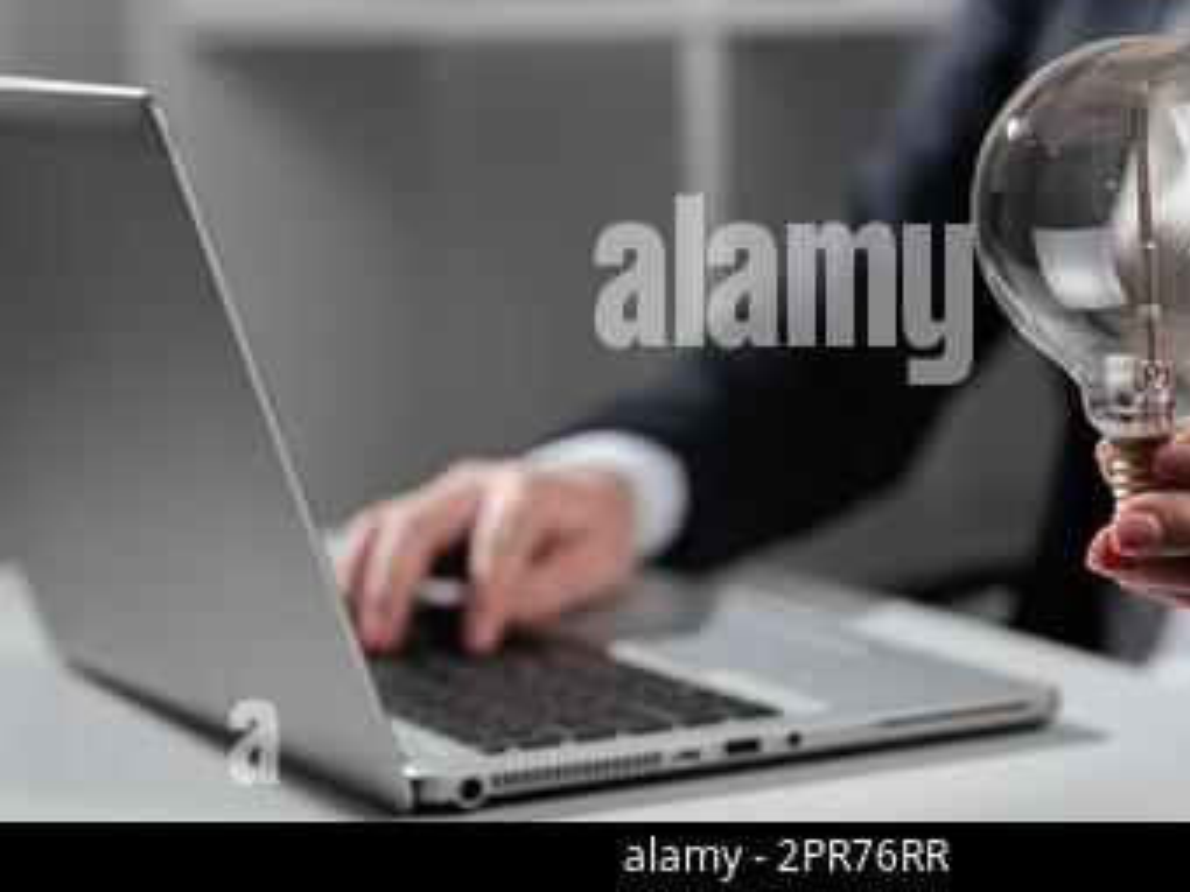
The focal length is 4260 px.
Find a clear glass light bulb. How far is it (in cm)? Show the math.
Pixel: (1146, 229)
Edge pixels: (1139, 491), (1149, 40)
Size in pixels = sqrt((1149 - 1139)^2 + (491 - 40)^2) = 451 px
Real size ≈ 11.9 cm
Depth = focal length * real size / size in pixels = 4260 * 11.9 / 451 = 112.4 cm
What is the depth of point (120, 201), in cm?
122.8
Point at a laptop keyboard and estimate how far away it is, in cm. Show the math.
Pixel: (544, 694)
Edge pixels: (376, 680), (775, 711)
Size in pixels = sqrt((775 - 376)^2 + (711 - 680)^2) = 400 px
Real size ≈ 12.9 cm
Depth = focal length * real size / size in pixels = 4260 * 12.9 / 400 = 137.4 cm
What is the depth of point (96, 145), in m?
1.219
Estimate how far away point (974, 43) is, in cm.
187.9
